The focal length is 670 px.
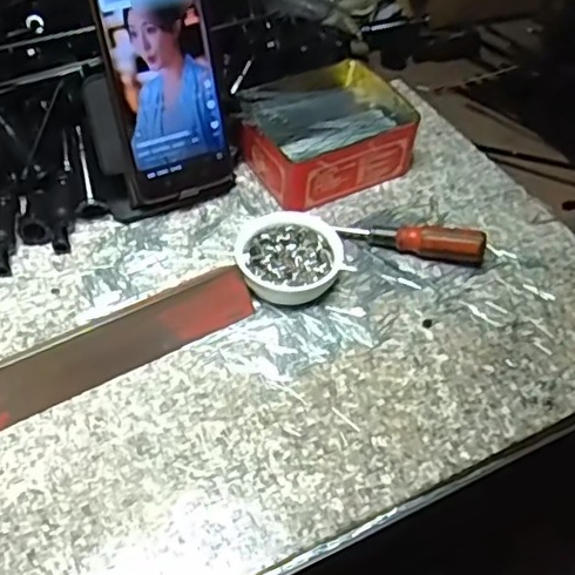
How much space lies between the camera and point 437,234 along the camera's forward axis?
49.9 cm

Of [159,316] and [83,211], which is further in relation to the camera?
[83,211]

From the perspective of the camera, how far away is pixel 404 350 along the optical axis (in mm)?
455

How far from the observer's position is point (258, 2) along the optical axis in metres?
0.678

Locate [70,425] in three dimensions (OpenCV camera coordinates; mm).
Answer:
(-133, 85, 399)

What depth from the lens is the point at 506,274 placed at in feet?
1.666

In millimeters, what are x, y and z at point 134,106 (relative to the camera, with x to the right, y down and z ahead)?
(-108, -126, 482)

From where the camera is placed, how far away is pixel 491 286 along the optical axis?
499 millimetres

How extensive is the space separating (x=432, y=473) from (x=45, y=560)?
8.87 inches

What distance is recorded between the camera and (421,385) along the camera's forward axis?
43.6 cm

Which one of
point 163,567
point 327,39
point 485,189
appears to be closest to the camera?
point 163,567

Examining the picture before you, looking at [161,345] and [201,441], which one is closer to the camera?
[201,441]

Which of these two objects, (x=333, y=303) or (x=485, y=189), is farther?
(x=485, y=189)

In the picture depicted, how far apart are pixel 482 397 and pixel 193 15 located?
1.058 ft

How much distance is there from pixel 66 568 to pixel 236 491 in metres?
0.102

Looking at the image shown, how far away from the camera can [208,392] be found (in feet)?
1.385

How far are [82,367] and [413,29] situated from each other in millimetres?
530

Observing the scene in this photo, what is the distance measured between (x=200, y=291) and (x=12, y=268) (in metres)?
0.145

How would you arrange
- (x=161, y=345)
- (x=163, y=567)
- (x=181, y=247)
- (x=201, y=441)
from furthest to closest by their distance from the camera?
1. (x=181, y=247)
2. (x=161, y=345)
3. (x=201, y=441)
4. (x=163, y=567)

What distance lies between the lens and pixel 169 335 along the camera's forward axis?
17.48 inches

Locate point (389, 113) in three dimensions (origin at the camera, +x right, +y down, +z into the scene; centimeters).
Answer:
(8.3, -14.4, 58.9)

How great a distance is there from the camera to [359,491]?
383 mm

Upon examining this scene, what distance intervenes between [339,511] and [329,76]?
38.7cm
